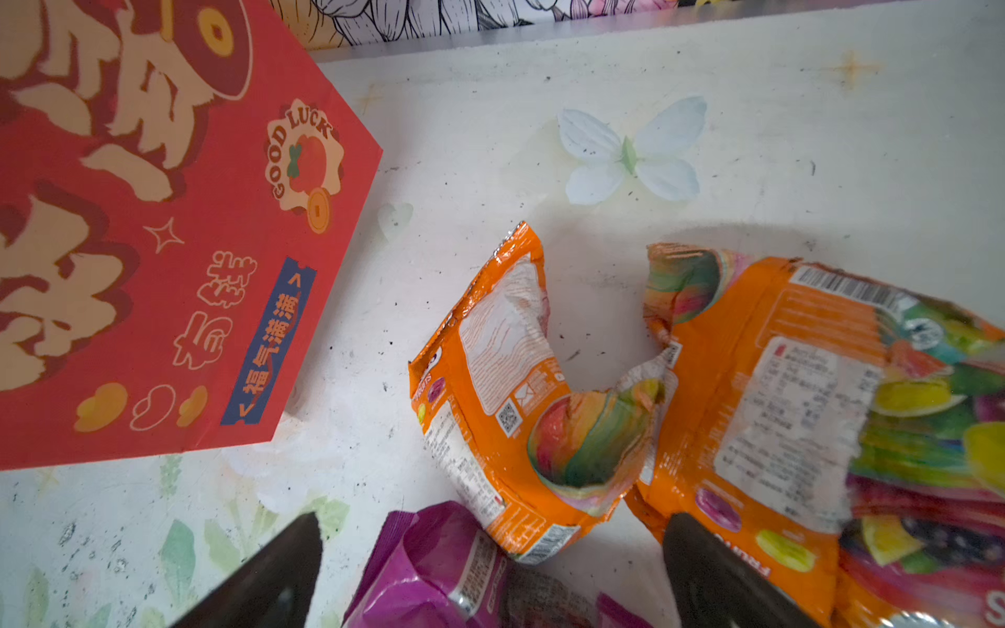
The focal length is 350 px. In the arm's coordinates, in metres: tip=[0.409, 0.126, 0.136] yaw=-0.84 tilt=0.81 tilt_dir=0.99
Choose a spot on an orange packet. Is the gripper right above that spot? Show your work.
Orange packet: pixel (521, 439)
Spot straight below the gripper: (528, 502)
Offset right in the image ≈ 0.000 m
Offset up in the image ≈ 0.024 m
Image right, in the arm's axes = (cos(yaw), sin(yaw)) = (cos(-0.84), sin(-0.84)) = (0.667, -0.745)
Image up, in the arm's axes = (-sin(yaw), cos(yaw)) = (0.745, 0.667)
Move = offset right × image right + offset up × image up = 0.000 × (0.667, -0.745) + 0.024 × (0.745, 0.667) = (0.018, 0.016) m
New position = tip + move = (0.409, 0.126) + (0.018, 0.016) = (0.427, 0.142) m
Length of the move = √(0.018² + 0.016²) = 0.024 m
Lined up (within 0.02 m)? 0.024 ≥ 0.02, so no
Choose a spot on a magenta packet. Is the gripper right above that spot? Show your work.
Magenta packet: pixel (441, 576)
Spot straight below the gripper: (528, 502)
Offset right in the image ≈ -0.037 m
Offset up in the image ≈ -0.028 m
Image right, in the arm's axes = (cos(yaw), sin(yaw)) = (cos(-0.84), sin(-0.84)) = (0.667, -0.745)
Image up, in the arm's axes = (-sin(yaw), cos(yaw)) = (0.745, 0.667)
Move = offset right × image right + offset up × image up = -0.037 × (0.667, -0.745) + (-0.028) × (0.745, 0.667) = (-0.046, 0.009) m
New position = tip + move = (0.409, 0.126) + (-0.046, 0.009) = (0.363, 0.135) m
Length of the move = √((-0.046)² + 0.009²) = 0.047 m
Lined up (within 0.02 m)? 0.047 ≥ 0.02, so no
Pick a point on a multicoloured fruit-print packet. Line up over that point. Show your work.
Multicoloured fruit-print packet: pixel (839, 373)
Spot straight below the gripper: (528, 502)
Offset right in the image ≈ 0.115 m
Offset up in the image ≈ 0.043 m
Image right, in the arm's axes = (cos(yaw), sin(yaw)) = (cos(-0.84), sin(-0.84)) = (0.667, -0.745)
Image up, in the arm's axes = (-sin(yaw), cos(yaw)) = (0.745, 0.667)
Move = offset right × image right + offset up × image up = 0.115 × (0.667, -0.745) + 0.043 × (0.745, 0.667) = (0.109, -0.057) m
New position = tip + move = (0.409, 0.126) + (0.109, -0.057) = (0.518, 0.069) m
Length of the move = √(0.109² + (-0.057)²) = 0.123 m
Already lined up (within 0.02 m)? 0.123 ≥ 0.02, so no
